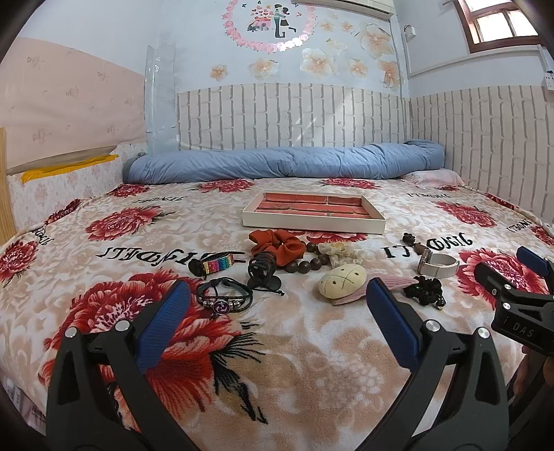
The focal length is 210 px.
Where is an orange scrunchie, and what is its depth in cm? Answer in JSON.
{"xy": [283, 238], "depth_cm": 36.6}
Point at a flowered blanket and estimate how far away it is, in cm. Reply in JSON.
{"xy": [295, 372], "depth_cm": 15.4}
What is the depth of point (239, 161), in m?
1.078
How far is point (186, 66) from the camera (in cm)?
119.8
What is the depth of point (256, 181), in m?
1.036
